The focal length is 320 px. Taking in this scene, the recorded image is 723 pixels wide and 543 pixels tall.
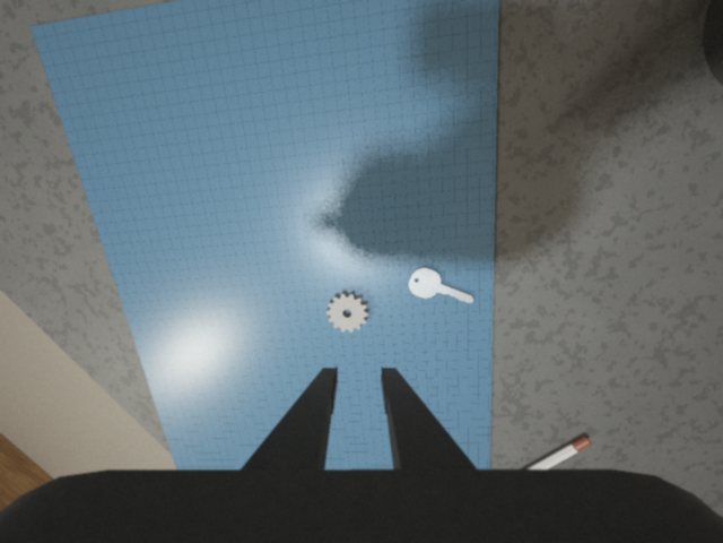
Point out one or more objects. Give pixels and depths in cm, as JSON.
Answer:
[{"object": "gear", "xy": [343, 317], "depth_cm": 24.5}, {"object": "key", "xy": [433, 285], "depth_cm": 23.6}]

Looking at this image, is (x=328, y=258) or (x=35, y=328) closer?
(x=328, y=258)

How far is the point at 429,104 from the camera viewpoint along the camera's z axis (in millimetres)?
205

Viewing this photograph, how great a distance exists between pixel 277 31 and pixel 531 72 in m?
0.16

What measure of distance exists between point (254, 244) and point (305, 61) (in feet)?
0.42

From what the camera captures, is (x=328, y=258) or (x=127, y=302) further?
(x=127, y=302)

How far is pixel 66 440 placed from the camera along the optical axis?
5.276 feet

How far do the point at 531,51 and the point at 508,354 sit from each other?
0.21 m

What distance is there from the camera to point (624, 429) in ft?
0.86

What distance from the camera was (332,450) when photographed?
0.29m

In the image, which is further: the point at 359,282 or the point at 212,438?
the point at 212,438

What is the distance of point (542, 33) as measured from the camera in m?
0.19

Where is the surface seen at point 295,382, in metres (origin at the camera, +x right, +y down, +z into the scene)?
(-0.058, 0.097, 0.276)

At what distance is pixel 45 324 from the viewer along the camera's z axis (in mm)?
283

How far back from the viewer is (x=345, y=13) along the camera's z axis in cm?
19.5

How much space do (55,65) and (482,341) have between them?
1.197 feet

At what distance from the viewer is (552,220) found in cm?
22.1

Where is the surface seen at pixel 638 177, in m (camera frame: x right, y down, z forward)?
(0.183, -0.062, 0.209)
